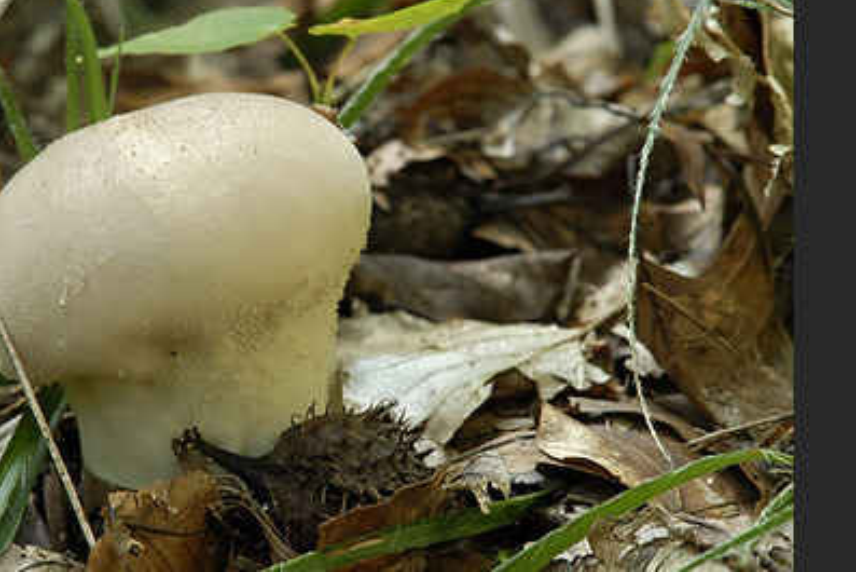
Q: Find the true width of the puffball mushroom. Report lengths in centimetres.
A: Approximately 7.1 cm.
Q: Calculate the distance from the curled dry leaf at (453, 365) to the puffball mushroom at (180, 275). Report lengths in centimetres.
A: 9.1 cm or so.
Q: Between the curled dry leaf at (453, 365) and the puffball mushroom, which is at greater depth?
A: The curled dry leaf lies farther out.
